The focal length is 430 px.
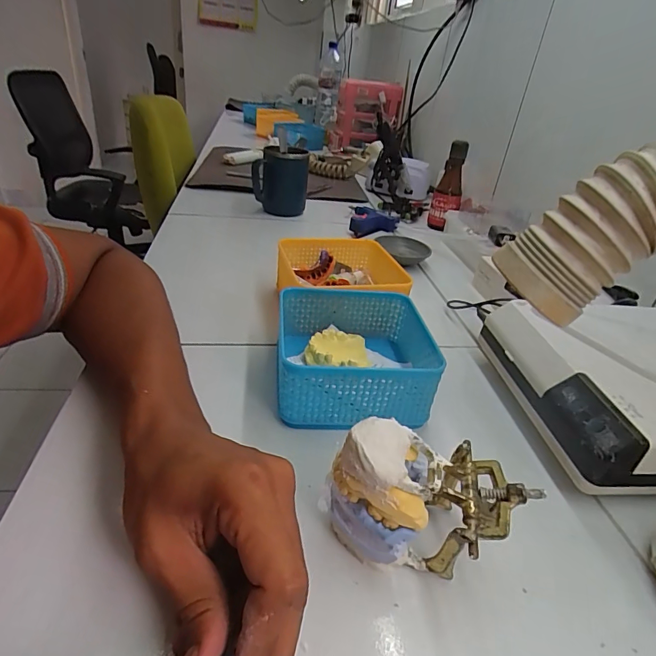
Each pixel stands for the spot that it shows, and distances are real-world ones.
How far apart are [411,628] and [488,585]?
5.6 centimetres

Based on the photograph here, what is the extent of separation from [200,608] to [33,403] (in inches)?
53.25

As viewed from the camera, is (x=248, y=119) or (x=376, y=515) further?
(x=248, y=119)

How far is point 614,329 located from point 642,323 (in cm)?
3.8

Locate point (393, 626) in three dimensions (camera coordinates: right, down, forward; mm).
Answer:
(36, 162, 231)

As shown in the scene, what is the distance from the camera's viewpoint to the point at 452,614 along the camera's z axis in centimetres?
24.2

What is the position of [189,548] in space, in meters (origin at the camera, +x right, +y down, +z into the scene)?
(-0.068, 0.108, 0.209)

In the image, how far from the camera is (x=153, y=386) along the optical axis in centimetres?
28.2

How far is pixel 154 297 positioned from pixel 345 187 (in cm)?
67.6

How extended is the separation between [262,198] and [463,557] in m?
0.63

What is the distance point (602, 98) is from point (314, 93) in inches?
44.48

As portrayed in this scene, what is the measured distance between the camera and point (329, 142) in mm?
1215

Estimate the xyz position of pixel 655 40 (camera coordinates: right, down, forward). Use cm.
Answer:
(55.1, -48.4, 71.6)

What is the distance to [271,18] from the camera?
4.940 ft

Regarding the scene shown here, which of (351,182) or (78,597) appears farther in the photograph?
(351,182)

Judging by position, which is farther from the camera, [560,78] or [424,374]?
[560,78]

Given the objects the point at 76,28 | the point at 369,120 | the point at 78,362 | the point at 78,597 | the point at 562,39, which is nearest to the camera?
the point at 78,597

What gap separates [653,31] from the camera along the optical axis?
0.69 m

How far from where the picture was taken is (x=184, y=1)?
1550 mm

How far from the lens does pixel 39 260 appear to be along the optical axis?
0.32m

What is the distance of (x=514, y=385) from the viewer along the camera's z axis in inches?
15.37

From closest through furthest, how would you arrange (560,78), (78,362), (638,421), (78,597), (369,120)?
(78,597) → (638,421) → (560,78) → (369,120) → (78,362)

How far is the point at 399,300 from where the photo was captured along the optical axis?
429 millimetres
